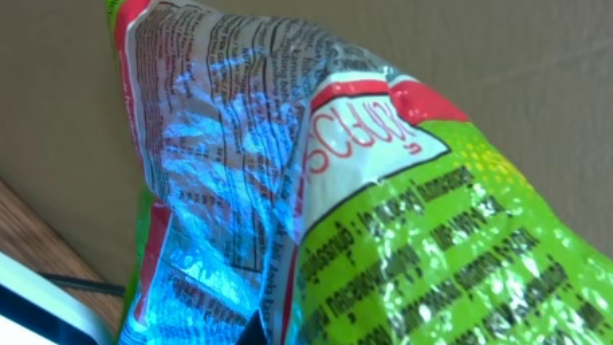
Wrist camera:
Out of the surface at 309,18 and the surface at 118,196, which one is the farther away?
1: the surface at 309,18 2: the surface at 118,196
2
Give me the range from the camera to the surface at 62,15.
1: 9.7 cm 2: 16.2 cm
2
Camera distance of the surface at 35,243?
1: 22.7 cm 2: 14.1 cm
1
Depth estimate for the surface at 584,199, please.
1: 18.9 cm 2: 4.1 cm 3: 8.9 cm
1
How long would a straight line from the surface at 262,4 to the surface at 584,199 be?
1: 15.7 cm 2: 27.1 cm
1
